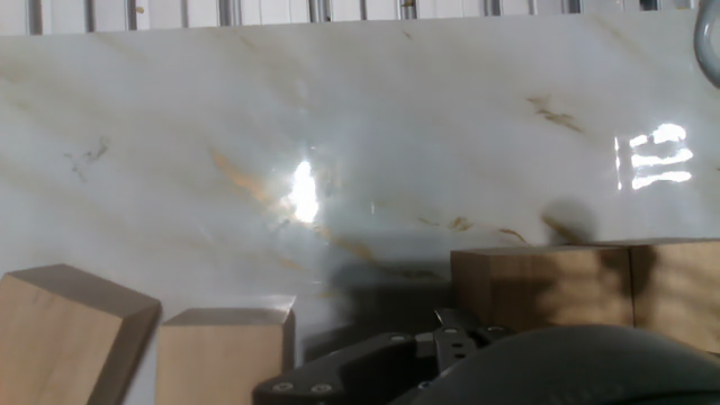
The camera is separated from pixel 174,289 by 24.7 centimetres.
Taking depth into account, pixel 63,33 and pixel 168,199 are 9.8 centimetres apart.
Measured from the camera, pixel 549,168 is 26.8 centimetres away.
